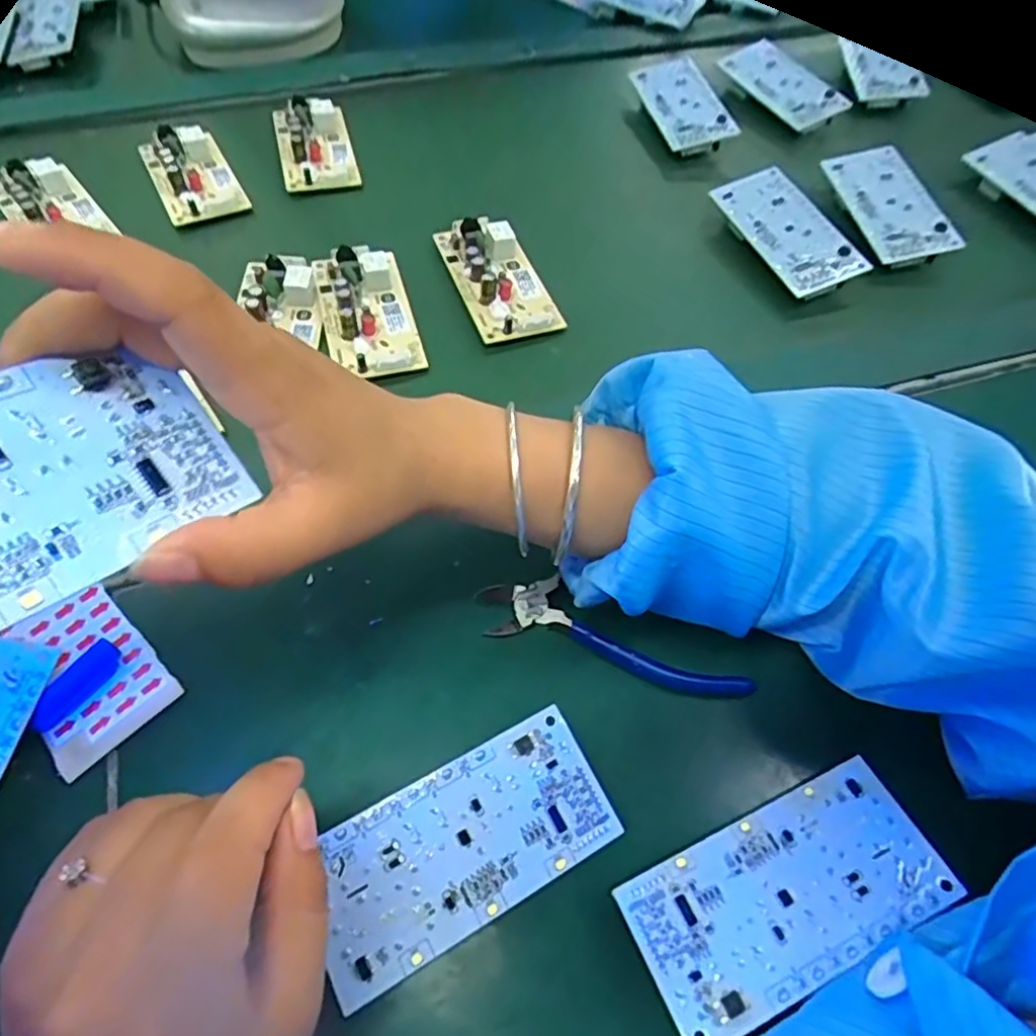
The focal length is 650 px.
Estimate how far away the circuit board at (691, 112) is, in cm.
51.9
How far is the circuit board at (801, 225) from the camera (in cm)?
44.5
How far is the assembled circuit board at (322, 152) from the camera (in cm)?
49.9
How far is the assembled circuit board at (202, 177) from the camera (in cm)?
47.6
